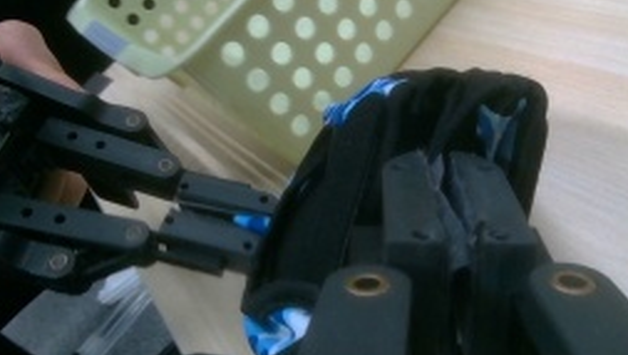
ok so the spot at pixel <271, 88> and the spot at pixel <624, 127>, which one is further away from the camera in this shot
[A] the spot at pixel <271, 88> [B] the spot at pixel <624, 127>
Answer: A
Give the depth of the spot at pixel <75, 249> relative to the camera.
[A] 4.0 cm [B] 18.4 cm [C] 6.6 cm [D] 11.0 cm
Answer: B
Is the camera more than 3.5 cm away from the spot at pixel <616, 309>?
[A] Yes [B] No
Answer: A
